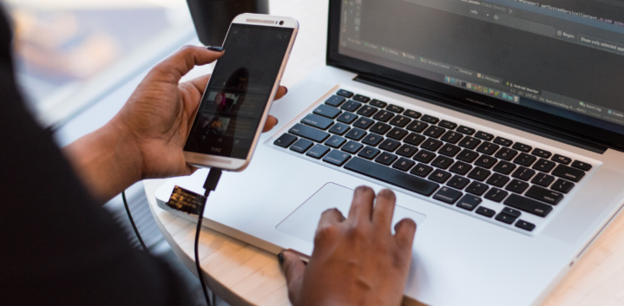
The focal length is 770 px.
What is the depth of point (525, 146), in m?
0.691
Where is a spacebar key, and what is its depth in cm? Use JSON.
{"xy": [391, 176], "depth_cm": 67.4}
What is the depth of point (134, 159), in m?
0.670
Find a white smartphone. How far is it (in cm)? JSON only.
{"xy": [239, 92], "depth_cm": 68.5}
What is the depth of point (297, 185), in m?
0.672
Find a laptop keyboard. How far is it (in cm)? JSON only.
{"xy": [435, 157], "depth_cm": 69.0}
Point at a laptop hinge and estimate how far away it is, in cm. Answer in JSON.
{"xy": [482, 112], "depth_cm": 74.7}
